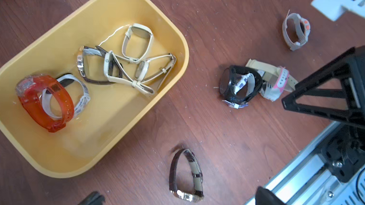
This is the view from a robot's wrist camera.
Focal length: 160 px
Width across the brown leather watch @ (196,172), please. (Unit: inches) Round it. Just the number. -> 2
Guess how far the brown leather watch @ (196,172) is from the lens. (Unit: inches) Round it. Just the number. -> 10
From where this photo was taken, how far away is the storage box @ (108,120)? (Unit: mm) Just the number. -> 264
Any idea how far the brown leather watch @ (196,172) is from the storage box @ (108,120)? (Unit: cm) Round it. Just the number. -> 16
